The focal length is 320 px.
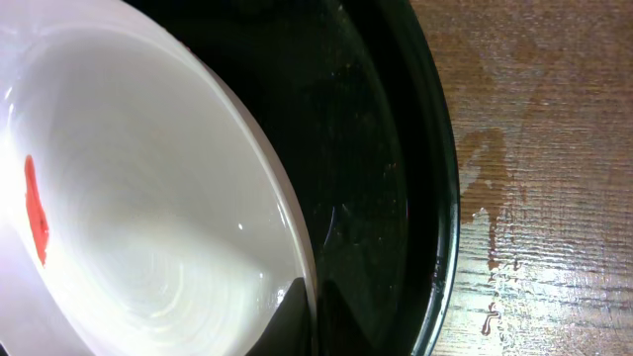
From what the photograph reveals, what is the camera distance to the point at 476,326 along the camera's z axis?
156mm

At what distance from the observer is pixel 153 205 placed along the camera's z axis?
13.5 cm

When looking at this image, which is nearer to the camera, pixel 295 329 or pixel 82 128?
pixel 295 329

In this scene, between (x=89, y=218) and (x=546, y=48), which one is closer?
(x=546, y=48)

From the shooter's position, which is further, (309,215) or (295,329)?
(309,215)

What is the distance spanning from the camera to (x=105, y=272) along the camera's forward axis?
146 millimetres

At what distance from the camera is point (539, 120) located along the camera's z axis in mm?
129

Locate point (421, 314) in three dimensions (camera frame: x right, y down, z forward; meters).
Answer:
(0.048, 0.061, 0.141)

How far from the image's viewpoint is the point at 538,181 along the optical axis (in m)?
0.136

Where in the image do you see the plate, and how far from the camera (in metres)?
(149, 199), 0.135 metres

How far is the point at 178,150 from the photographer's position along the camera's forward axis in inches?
5.04

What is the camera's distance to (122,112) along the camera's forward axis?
130mm

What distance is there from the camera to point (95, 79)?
0.129 metres

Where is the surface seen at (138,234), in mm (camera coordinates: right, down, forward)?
(-76, 25, 139)

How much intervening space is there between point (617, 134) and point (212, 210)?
0.166 metres

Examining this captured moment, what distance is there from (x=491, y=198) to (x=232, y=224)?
11.1cm

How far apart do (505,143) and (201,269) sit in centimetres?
13.8

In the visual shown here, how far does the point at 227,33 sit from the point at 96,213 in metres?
0.098

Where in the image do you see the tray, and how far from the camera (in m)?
[381, 148], 0.138 m
